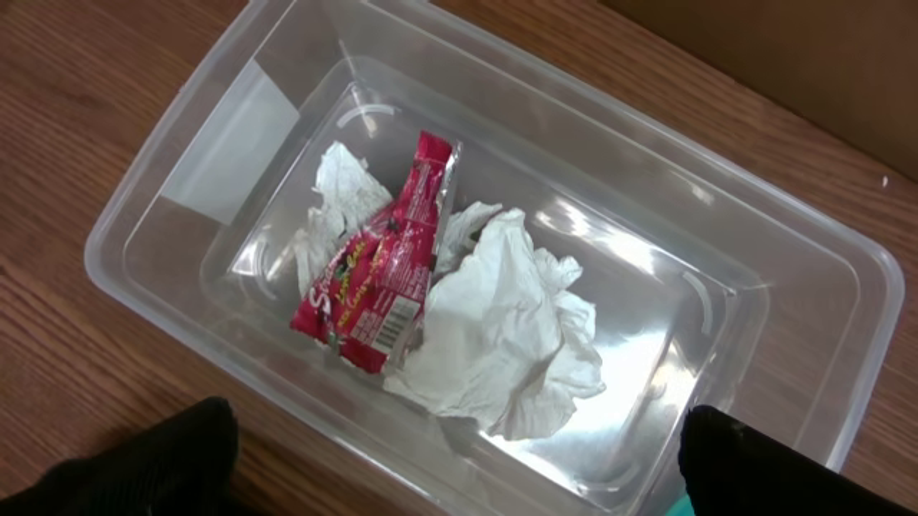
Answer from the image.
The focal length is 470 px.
> In this photo, is the gripper on the right or the left side of the red wrapper?
right
> What's the horizontal direction, as seen in this image, that the crumpled tissue should be moved to line up with the gripper?
left
